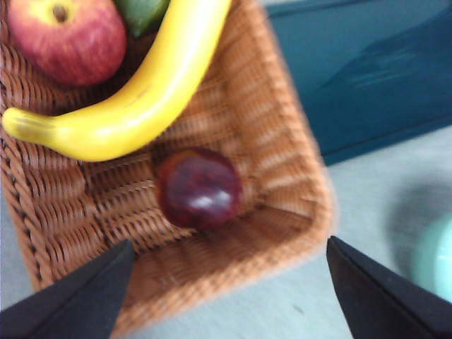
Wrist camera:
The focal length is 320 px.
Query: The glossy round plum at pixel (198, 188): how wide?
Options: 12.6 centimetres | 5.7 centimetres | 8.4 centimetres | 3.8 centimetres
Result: 5.7 centimetres
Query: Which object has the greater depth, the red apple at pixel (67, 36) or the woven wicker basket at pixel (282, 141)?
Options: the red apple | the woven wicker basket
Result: the woven wicker basket
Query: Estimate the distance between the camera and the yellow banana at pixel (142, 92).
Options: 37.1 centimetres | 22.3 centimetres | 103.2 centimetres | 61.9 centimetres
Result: 22.3 centimetres
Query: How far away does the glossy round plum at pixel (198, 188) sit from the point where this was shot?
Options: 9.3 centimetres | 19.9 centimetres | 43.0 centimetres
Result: 19.9 centimetres
